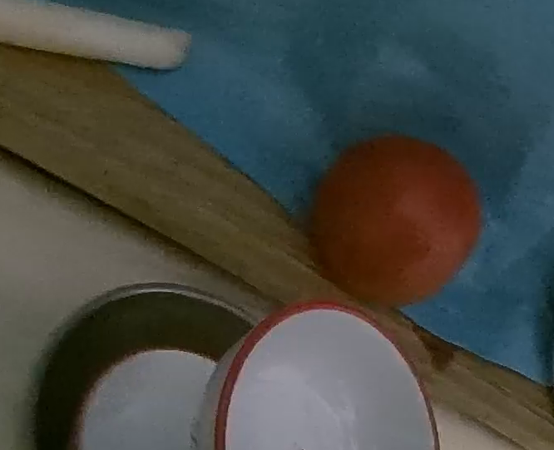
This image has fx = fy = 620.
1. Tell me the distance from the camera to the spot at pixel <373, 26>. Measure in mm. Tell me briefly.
Somewhere near 228mm.
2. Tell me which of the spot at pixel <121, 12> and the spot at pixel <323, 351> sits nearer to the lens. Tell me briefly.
Pretty sure it's the spot at pixel <323, 351>.
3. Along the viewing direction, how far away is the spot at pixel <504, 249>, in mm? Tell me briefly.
291mm, roughly.
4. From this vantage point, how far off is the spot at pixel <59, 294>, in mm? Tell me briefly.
Looks like 229mm.
